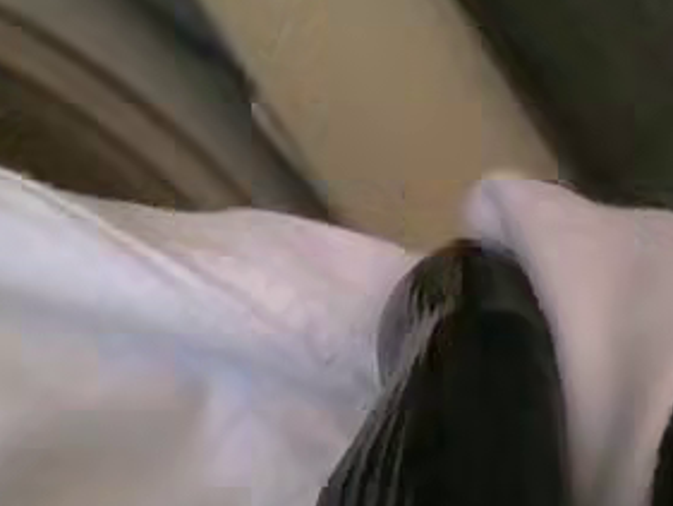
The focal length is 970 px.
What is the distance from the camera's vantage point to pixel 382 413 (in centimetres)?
6.9

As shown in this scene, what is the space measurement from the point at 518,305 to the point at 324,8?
185 mm

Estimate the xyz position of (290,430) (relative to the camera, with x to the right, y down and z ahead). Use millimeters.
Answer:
(-4, 19, 105)

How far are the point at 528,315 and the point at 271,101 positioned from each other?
0.203 meters

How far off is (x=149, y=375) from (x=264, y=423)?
0.015m

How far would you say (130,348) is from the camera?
0.114m

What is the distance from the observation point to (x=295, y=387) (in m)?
0.107

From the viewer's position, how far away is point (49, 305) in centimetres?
11.6

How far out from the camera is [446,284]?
75mm

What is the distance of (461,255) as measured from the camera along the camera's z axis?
8.0 centimetres

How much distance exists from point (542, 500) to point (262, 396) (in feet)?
0.177

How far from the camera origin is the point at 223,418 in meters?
0.108

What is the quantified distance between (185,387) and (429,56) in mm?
144

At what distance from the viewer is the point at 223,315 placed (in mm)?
110

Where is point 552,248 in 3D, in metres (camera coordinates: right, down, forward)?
(0.017, 0.000, 0.077)

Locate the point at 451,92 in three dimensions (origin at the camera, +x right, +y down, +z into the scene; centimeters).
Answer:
(2.8, -4.0, 23.6)

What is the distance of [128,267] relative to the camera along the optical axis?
11.4cm

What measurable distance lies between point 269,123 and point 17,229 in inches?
6.12
